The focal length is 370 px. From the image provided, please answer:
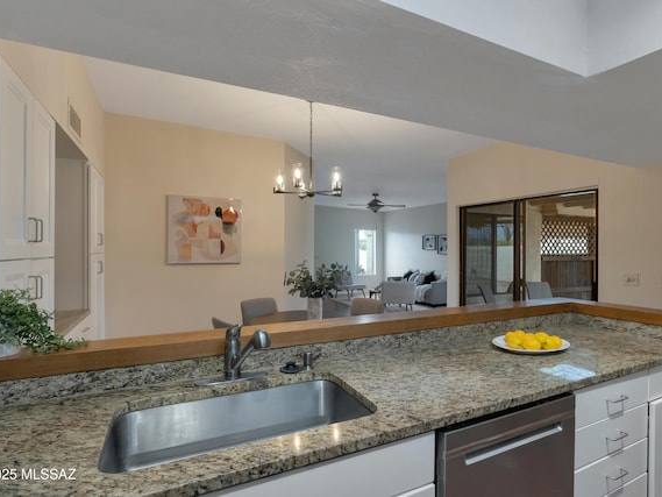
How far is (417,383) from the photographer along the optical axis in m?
1.24

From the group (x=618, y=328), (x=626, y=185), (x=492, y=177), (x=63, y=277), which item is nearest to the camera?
(x=618, y=328)

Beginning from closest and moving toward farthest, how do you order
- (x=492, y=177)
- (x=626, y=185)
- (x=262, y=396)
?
(x=262, y=396), (x=626, y=185), (x=492, y=177)

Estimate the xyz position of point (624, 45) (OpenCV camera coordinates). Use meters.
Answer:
(1.04, -0.72, 1.26)

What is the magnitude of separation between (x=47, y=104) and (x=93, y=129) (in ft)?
4.56

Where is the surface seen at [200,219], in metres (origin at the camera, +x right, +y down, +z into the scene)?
(-1.38, -0.31, 3.96)

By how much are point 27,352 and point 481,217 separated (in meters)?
4.69

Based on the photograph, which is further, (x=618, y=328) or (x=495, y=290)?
(x=495, y=290)

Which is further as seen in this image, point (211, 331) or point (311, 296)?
point (311, 296)

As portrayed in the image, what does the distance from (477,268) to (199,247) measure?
3481 mm

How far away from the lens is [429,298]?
8067 millimetres

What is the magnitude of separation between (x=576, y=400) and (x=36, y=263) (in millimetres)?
2223

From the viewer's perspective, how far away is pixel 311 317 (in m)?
2.82

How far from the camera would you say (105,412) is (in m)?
1.05

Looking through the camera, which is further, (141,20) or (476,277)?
(476,277)

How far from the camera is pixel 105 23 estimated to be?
3.70ft

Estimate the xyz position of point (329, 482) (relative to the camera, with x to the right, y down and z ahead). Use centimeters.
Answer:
(0, 55, 87)

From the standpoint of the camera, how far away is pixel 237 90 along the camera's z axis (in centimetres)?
304

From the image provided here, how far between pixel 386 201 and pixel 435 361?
26.4 ft

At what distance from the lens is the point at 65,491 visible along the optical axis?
28.2 inches

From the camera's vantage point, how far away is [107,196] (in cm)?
363

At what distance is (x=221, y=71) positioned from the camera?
1.46 metres

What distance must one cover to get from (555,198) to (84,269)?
173 inches
